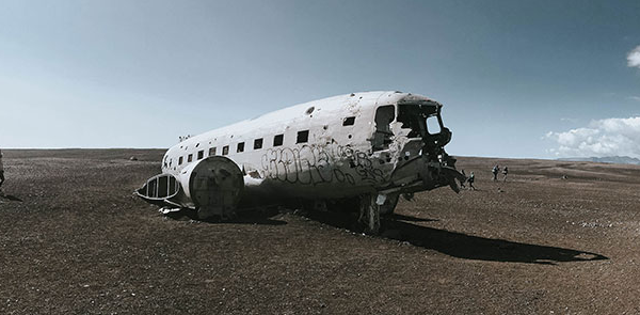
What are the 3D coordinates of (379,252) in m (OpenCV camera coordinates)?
(2.07, 3.27, 13.59)

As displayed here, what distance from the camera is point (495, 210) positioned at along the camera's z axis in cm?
2450

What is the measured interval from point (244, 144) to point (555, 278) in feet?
50.9

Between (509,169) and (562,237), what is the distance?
62.0m

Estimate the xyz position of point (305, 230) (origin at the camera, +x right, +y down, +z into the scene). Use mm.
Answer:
(-527, 2993, 16551)

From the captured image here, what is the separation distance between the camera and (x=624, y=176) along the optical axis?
205 feet

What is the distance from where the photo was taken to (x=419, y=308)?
876 centimetres

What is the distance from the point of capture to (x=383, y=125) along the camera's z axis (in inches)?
620

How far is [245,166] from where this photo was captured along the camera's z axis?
21.0m

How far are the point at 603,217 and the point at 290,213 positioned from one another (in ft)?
59.2

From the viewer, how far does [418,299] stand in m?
9.29

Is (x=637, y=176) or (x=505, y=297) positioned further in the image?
(x=637, y=176)

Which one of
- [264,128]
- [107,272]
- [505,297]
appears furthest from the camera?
[264,128]

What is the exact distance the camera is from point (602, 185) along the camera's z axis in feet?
154

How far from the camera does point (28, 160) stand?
52.9 m

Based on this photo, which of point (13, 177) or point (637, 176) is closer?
point (13, 177)

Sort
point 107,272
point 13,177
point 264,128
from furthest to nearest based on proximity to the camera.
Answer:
1. point 13,177
2. point 264,128
3. point 107,272

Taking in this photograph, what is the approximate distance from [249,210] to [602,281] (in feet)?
49.4

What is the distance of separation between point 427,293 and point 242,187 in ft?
38.6

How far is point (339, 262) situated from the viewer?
1238 cm

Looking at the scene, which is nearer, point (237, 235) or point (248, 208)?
point (237, 235)

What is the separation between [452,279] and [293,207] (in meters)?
10.6

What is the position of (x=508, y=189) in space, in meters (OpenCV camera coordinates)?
(18.75, 3.19, 38.41)
